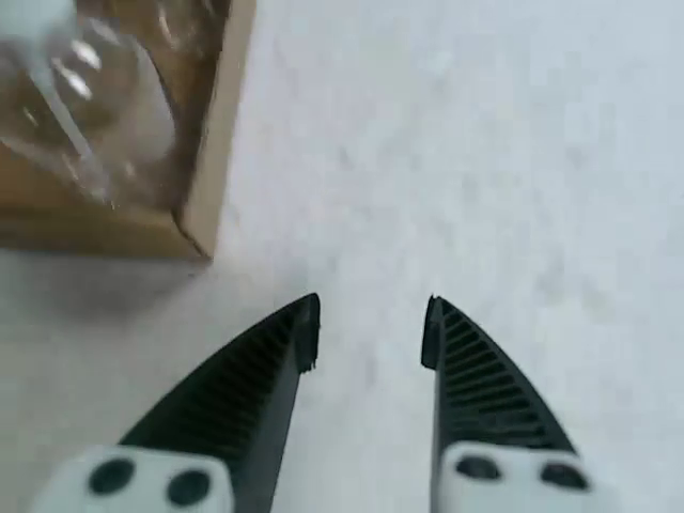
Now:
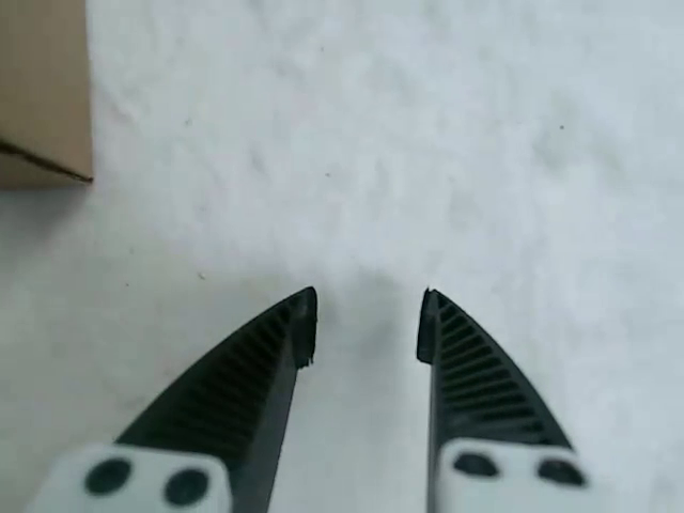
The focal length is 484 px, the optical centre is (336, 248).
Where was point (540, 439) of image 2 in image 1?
on the gripper
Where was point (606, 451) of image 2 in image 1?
out of view
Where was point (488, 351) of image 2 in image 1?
on the gripper
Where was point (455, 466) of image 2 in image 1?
on the gripper
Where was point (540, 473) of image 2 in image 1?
on the gripper
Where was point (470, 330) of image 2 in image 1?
on the gripper
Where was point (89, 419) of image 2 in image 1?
hidden
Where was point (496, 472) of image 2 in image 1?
on the gripper
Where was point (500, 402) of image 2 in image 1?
on the gripper
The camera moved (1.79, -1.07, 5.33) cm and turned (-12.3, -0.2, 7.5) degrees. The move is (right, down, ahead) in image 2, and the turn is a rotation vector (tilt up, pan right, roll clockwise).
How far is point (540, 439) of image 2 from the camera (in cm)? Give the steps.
In image 1: it moves with the camera, so can't triangulate
Depth ~ 9.0 cm
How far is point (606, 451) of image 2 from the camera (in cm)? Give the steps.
In image 1: out of view, so can't triangulate
Depth ~ 16.0 cm
